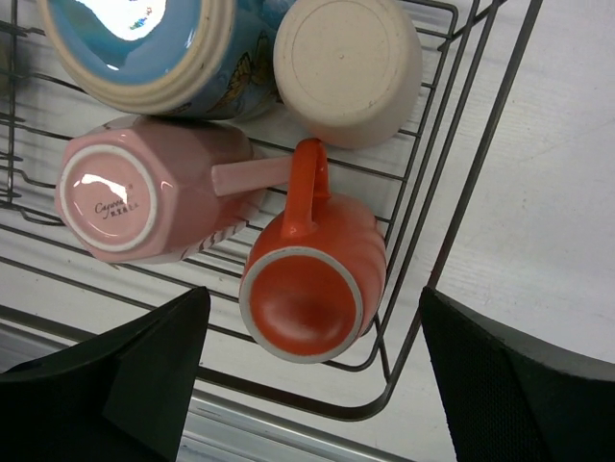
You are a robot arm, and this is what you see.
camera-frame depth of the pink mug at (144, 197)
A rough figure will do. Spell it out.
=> Six inches.
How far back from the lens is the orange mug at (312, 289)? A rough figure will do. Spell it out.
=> Seven inches.
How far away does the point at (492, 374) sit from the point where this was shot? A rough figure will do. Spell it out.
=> Three inches.
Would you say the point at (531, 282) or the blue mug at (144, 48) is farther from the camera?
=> The point at (531, 282).
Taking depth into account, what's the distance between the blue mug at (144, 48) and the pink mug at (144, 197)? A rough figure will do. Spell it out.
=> Two inches.
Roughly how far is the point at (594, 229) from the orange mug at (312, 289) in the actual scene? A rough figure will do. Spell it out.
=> Nine inches.
